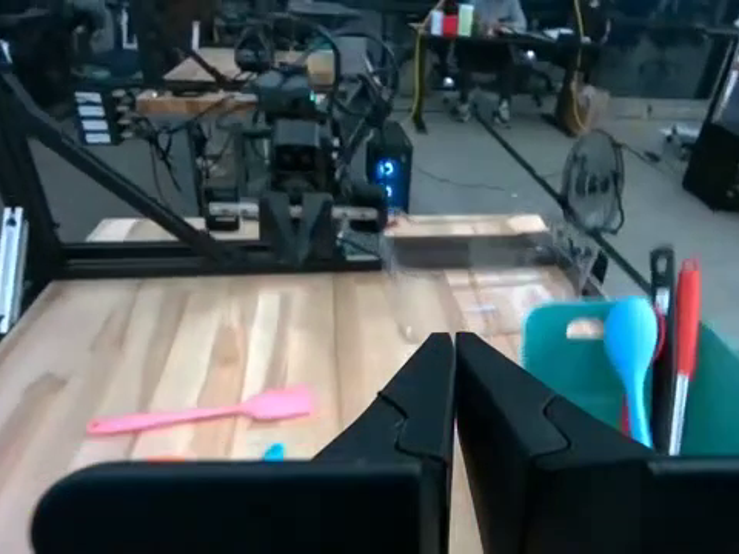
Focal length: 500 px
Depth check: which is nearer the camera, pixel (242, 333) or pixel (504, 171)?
pixel (242, 333)
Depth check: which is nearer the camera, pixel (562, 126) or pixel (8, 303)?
pixel (8, 303)
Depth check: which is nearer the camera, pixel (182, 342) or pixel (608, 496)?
pixel (608, 496)
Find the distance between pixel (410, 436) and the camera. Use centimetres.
about 6 centimetres
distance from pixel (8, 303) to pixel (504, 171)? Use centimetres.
about 316 centimetres
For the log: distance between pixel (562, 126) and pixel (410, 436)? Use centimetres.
about 480 centimetres
